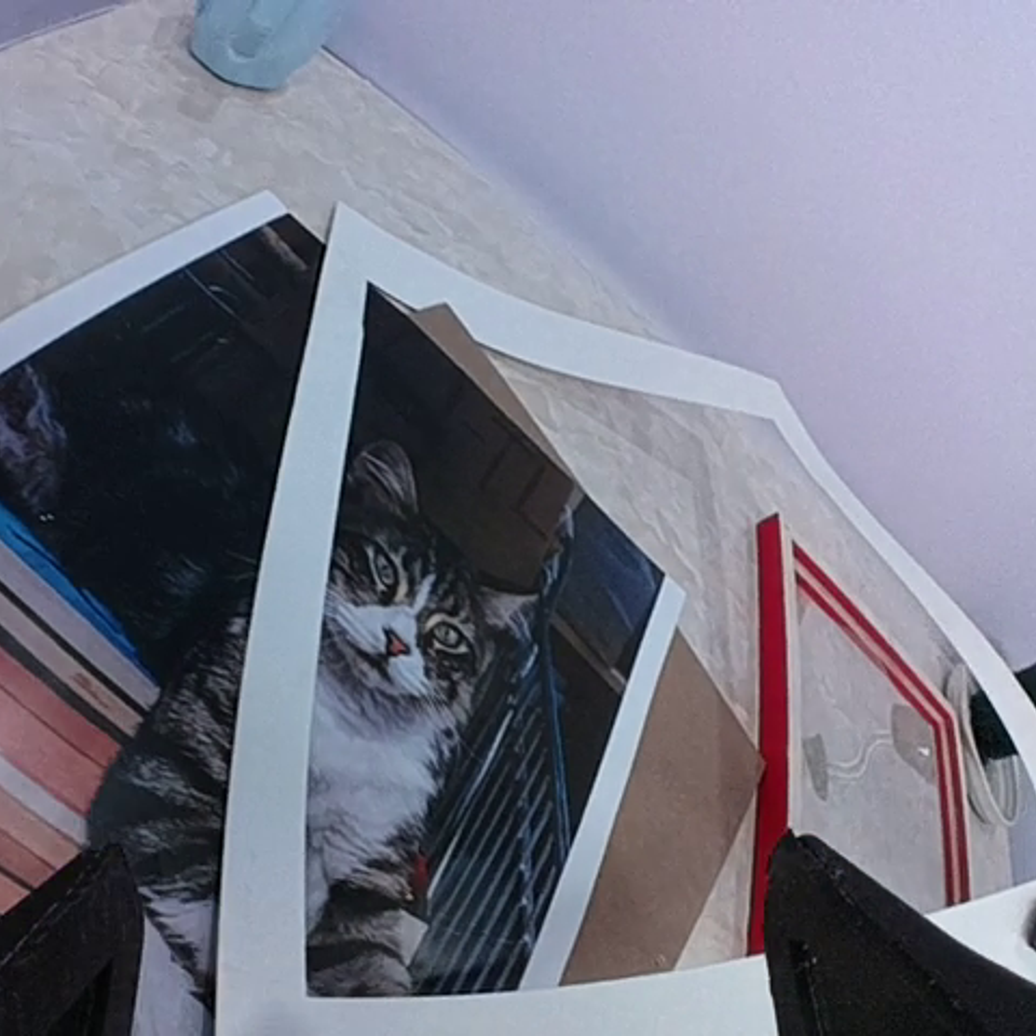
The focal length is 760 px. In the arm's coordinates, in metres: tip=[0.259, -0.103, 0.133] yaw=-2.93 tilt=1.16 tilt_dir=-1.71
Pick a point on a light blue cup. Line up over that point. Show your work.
Light blue cup: pixel (251, 42)
Going straight down, the gripper lands at: (160, 915)
Offset right in the picture ≈ -0.051 m, ignoring height (the point only appears right of the landing spot because of the viewpoint)
Offset up in the picture ≈ 0.392 m
Picture right, in the arm's axes = (cos(yaw), sin(yaw)) = (cos(-2.93), sin(-2.93)) = (-0.978, -0.210)
Picture up, in the arm's axes = (-sin(yaw), cos(yaw)) = (0.210, -0.978)
Move = offset right × picture right + offset up × picture up = -0.051 × (-0.978, -0.210) + 0.392 × (0.210, -0.978) = (0.132, -0.373) m
Target = tip + move = (0.259, -0.103) + (0.132, -0.373) = (0.391, -0.476) m
Length of the move = √(0.132² + (-0.373)²) = 0.396 m
Lined up before moving (within 0.02 m)? 0.396 ≥ 0.02, so no
